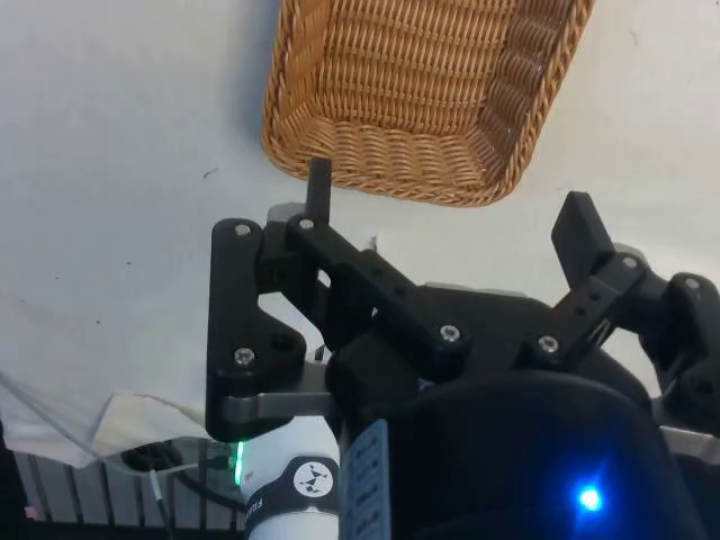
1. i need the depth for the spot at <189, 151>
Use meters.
Looks like 0.559m.
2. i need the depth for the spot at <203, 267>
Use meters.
Looks like 0.640m.
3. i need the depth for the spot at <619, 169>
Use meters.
Looks like 0.580m.
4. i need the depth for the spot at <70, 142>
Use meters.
Looks like 0.551m.
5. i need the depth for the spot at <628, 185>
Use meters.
Looks like 0.590m.
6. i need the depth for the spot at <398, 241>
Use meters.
Looks like 0.622m.
